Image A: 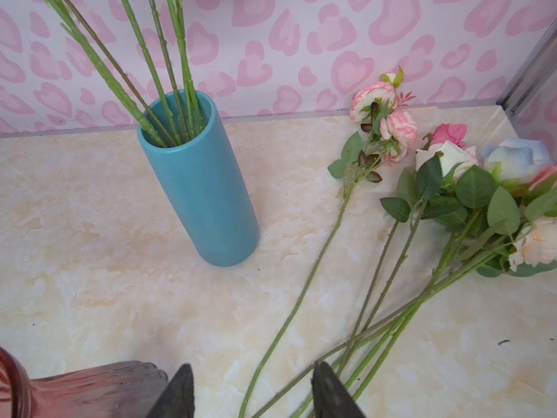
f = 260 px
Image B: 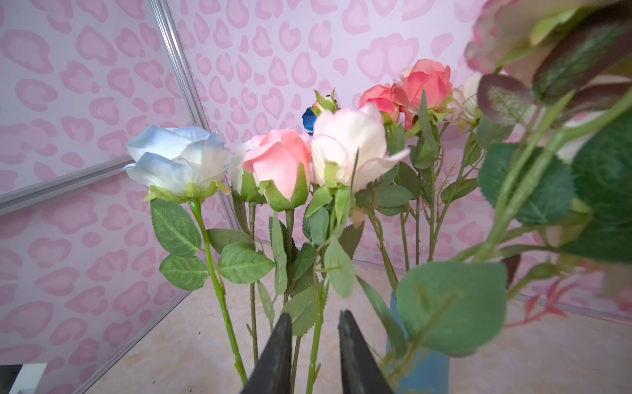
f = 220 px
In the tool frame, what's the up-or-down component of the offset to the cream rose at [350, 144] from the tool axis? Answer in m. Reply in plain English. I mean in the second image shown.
A correction of 0.053 m up.
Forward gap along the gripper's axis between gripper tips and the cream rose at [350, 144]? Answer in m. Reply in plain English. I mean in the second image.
Roughly 0.080 m ahead of the tips.
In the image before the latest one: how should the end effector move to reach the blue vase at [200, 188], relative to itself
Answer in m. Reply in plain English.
You'd move 0.044 m left, 0.011 m up and 0.168 m forward.
